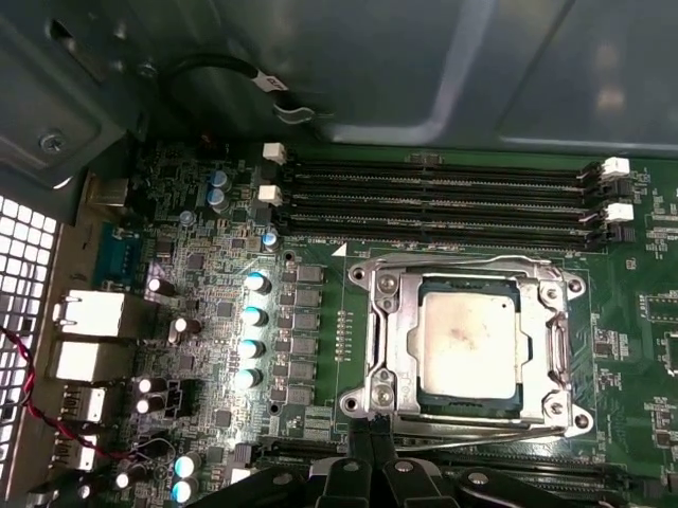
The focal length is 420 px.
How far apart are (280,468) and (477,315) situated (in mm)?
103

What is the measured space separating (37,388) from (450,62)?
191 mm

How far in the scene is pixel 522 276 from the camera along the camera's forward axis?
18.0cm

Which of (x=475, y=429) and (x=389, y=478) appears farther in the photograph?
(x=475, y=429)

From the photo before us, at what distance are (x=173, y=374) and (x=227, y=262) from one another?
2.12 inches

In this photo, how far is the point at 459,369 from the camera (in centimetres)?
17.0

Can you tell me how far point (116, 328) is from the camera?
15.9 centimetres

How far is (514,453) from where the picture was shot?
0.17m

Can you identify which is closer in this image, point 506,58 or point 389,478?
point 389,478

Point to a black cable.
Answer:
(228,61)

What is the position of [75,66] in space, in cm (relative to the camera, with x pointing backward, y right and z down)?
(-12.6, -8.0, -5.9)

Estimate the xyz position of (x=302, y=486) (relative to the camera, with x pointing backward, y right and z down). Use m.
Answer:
(-0.102, -0.009, 0.055)

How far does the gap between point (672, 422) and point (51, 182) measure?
0.849 feet

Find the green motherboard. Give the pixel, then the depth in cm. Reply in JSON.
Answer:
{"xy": [318, 349], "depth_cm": 18.2}

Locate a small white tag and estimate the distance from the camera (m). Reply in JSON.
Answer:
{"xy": [271, 82], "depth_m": 0.163}

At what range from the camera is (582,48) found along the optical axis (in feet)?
0.44

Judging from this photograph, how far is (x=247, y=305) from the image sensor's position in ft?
0.61

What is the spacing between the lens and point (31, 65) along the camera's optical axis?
0.378 feet

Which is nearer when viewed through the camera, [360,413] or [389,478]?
[389,478]

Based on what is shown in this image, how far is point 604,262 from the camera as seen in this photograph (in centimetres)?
18.4
